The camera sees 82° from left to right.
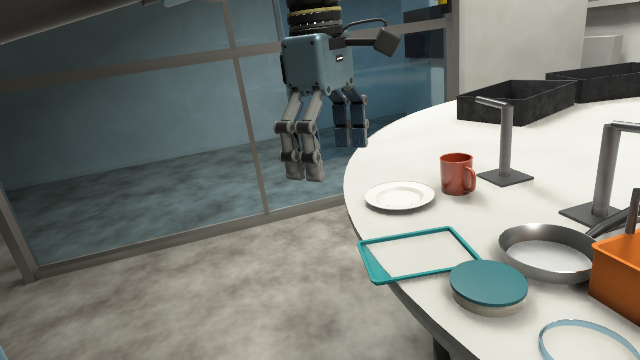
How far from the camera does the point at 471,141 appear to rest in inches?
52.95

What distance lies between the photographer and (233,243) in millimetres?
2706

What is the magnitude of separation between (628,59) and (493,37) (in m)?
1.898

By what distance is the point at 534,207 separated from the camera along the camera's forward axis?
0.841 m

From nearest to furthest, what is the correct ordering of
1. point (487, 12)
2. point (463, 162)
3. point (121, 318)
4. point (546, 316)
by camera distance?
1. point (546, 316)
2. point (463, 162)
3. point (121, 318)
4. point (487, 12)

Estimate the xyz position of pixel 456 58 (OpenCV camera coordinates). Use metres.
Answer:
(1.072, -0.954, 2.917)

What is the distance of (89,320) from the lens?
209.3 cm

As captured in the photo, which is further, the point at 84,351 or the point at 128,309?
the point at 128,309

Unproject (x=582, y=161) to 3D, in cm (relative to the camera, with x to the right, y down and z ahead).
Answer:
(73.9, -5.2, 104.6)

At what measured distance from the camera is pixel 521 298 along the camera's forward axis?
0.546m

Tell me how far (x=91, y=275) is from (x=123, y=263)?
20.3 centimetres

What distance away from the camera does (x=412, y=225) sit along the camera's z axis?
2.750 ft

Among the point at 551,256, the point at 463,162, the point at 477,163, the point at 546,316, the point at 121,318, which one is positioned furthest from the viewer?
the point at 121,318

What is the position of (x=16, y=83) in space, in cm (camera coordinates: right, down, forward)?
(-181.0, -57.6, 221.6)

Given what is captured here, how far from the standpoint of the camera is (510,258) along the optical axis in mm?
636

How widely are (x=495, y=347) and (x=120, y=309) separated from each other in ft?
7.281

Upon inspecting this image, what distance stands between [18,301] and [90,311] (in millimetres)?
615

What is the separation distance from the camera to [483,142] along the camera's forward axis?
131.7 cm

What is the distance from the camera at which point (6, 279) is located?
2.653 metres

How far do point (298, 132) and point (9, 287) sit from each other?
310.4 centimetres

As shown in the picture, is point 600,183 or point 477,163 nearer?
point 600,183

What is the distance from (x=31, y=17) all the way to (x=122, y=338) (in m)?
2.039
